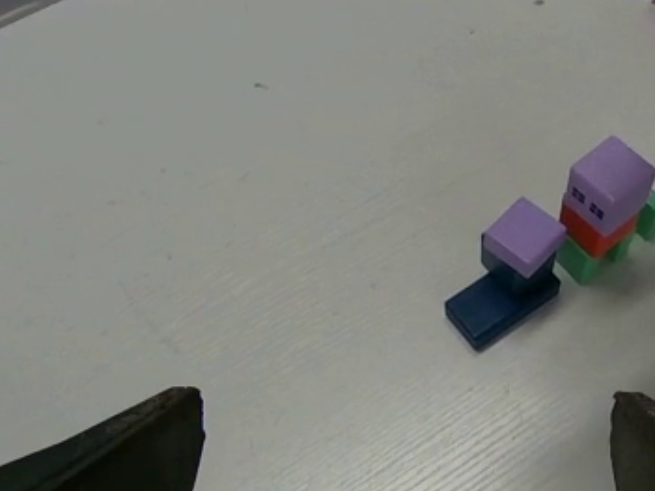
Does the purple block at column 611, row 185 measure less than 1 inch from side to side? Return a boolean.
False
